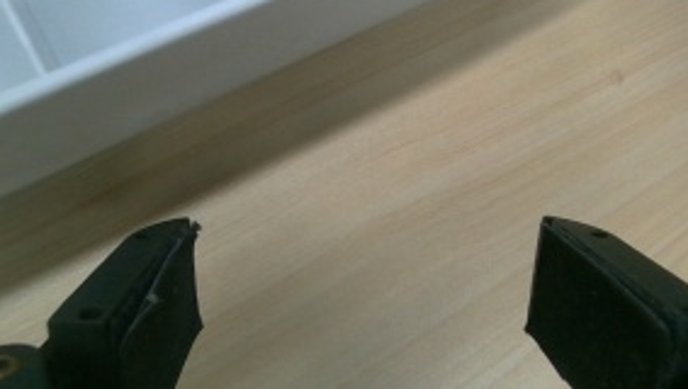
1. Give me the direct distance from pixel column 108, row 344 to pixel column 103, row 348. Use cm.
around 0.1 cm
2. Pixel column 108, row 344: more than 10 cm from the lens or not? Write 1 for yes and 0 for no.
0
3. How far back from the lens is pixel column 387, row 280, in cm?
around 17.1 cm
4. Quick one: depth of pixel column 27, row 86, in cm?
around 7.0 cm
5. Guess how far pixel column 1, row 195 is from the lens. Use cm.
around 13.3 cm
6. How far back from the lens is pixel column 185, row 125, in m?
around 0.156 m
